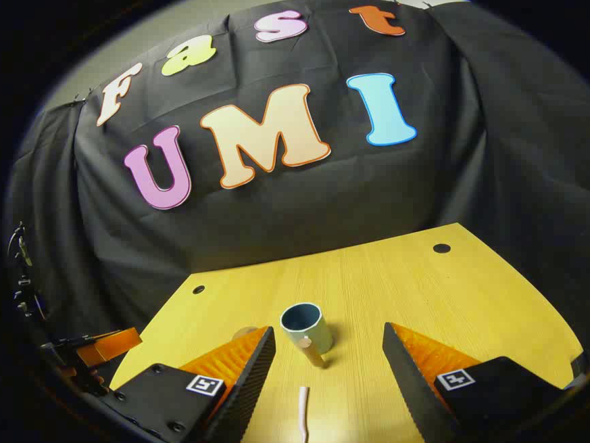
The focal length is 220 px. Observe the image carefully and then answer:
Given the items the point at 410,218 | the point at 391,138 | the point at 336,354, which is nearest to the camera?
the point at 336,354

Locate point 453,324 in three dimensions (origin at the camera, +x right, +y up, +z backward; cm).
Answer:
(27.3, -20.6, -26.7)

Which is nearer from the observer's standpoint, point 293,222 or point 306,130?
point 306,130

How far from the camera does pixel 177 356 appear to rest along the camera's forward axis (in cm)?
40.0

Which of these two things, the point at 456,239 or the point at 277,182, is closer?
the point at 456,239

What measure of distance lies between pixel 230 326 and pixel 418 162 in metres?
0.778

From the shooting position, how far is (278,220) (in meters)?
0.740

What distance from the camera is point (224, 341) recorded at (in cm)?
43.6

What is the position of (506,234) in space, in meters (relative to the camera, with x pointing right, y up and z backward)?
(0.757, -0.035, -0.507)

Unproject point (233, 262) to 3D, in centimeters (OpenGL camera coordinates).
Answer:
(-24.6, -17.9, -82.3)

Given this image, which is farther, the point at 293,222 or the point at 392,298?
the point at 293,222

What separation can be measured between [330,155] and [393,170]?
0.674ft

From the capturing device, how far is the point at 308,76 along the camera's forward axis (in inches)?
22.26

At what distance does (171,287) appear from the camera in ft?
2.815

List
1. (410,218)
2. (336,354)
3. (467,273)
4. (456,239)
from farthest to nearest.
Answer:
(410,218) → (456,239) → (467,273) → (336,354)

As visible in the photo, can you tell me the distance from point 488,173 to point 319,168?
61.9 centimetres

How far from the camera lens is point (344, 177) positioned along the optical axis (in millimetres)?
659

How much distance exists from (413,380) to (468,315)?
34.7cm

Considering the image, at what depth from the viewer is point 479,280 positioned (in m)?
0.328

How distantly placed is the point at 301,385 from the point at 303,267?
1.427ft

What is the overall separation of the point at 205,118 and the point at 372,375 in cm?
89.0

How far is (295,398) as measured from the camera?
247 millimetres

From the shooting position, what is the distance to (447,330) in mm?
264
